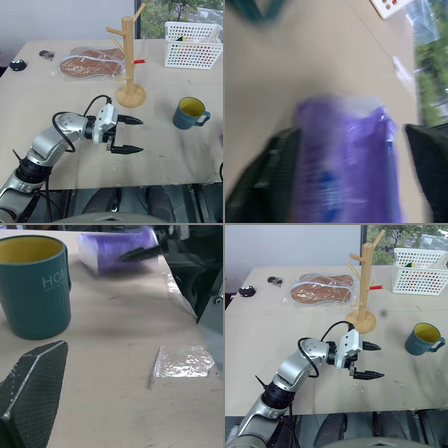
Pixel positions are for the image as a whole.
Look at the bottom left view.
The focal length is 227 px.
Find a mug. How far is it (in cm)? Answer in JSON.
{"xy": [30, 285], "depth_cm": 22.4}
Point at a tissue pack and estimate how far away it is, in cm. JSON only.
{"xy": [117, 250], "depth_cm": 37.1}
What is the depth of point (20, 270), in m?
0.211
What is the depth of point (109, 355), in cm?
24.4
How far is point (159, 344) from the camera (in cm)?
26.0
